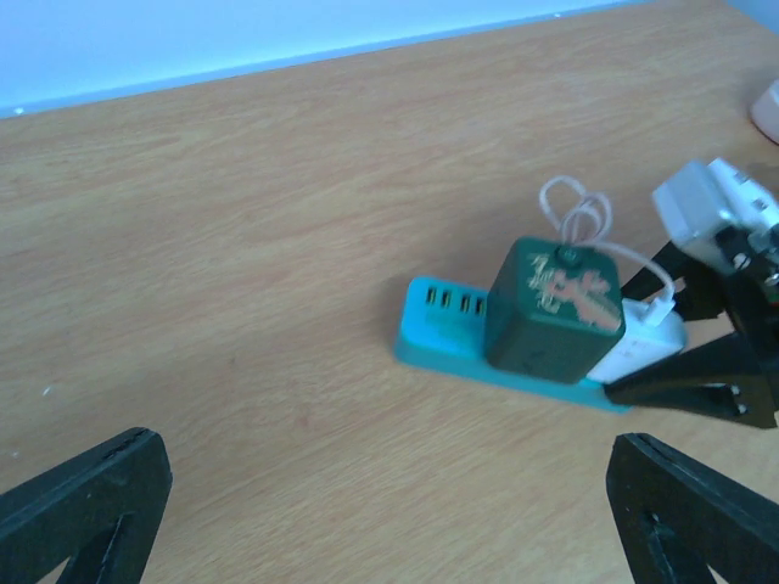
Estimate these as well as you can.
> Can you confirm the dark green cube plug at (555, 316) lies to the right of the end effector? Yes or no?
yes
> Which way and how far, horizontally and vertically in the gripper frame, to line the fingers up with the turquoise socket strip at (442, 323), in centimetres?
Go 3.0 cm to the right and 7.1 cm down.
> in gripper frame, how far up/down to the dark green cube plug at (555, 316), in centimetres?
The gripper's vertical error to the dark green cube plug at (555, 316), expressed in its own frame, is 3.8 cm down.
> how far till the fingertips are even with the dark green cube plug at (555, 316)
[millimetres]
Roughly 126 mm ahead of the tips.
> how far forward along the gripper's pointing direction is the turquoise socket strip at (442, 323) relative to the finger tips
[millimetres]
Approximately 177 mm.
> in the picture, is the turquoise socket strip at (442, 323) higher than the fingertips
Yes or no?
Yes.
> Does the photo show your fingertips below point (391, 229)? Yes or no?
Yes.
